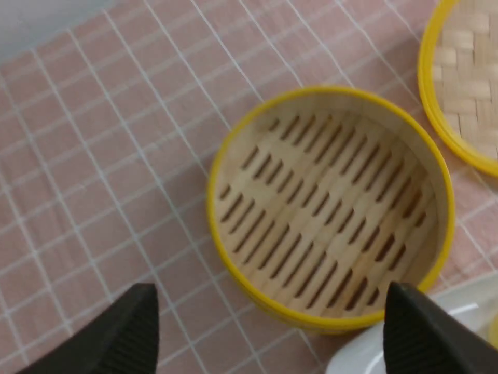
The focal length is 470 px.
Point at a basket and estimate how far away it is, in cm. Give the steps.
Pixel: (330, 194)
Endpoints: (230, 272), (431, 139)
Span in pixels = √((431 − 230)² + (272 − 139)²) = 241 px
Real span ≈ 21.9 cm
Depth = focal length × real span ÷ span in pixels = 470 × 21.9 ÷ 241 = 42.7 cm
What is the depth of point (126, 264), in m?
0.469
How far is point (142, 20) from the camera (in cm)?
55.8
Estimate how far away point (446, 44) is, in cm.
49.5
